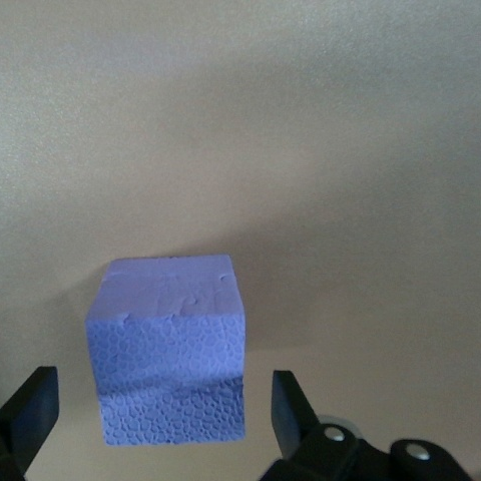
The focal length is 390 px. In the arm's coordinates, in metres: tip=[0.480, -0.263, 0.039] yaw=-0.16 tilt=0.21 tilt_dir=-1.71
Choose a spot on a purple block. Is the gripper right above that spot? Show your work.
Purple block: at (165, 350)
Where the gripper would land: (165, 391)
Error right in the picture: about 0.002 m
Error up in the picture: about 0.029 m
Picture right, in the arm's axes = (cos(yaw), sin(yaw)) = (cos(-0.16), sin(-0.16)) = (0.987, -0.159)
Picture up, in the arm's axes = (-sin(yaw), cos(yaw)) = (0.159, 0.987)
Move = error right * picture right + error up * picture up = 0.002 * (0.987, -0.159) + 0.029 * (0.159, 0.987) = (0.007, 0.028) m
New position = tip + move = (0.480, -0.263) + (0.007, 0.028) = (0.487, -0.235) m
Distance to move = sqrt(0.007^2 + 0.028^2) = 0.029 m
Lined up (within 0.02 m)? 0.029 >= 0.02, so no
